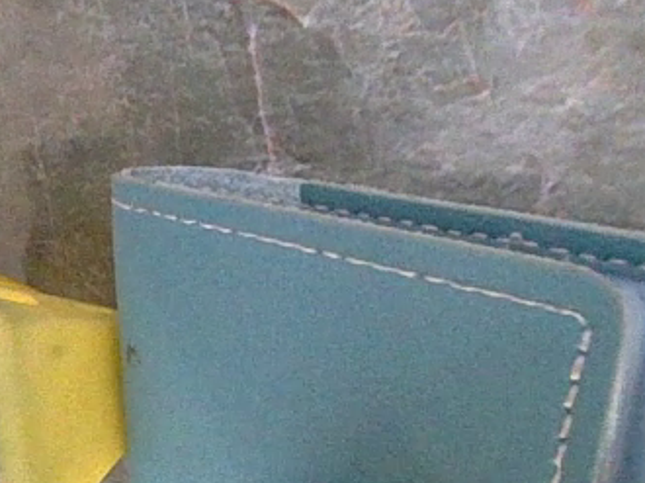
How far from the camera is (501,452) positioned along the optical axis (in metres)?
0.07

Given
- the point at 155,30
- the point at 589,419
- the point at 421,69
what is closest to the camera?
the point at 589,419

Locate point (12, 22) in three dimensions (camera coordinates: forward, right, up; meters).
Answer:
(0.129, -0.053, 0.037)

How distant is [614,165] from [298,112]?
0.04 meters

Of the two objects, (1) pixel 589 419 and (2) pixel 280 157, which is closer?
(1) pixel 589 419

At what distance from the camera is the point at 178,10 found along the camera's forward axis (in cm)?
10.9

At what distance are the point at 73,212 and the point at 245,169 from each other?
40 mm

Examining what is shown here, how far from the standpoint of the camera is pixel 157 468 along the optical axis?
0.11 meters

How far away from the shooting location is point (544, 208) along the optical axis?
0.09 metres

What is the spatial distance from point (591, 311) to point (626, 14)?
31mm

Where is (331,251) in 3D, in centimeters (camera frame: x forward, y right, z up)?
(8.1, 0.1, -0.1)

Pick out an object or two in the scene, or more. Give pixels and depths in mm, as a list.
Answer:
- card holder [374,415]: 81 mm

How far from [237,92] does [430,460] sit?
2.21 inches

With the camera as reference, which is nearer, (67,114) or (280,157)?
(280,157)

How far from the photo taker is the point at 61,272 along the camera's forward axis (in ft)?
0.45

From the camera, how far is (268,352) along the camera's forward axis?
8.9cm

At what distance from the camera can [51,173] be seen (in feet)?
0.43

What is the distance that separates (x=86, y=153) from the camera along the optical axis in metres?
0.13
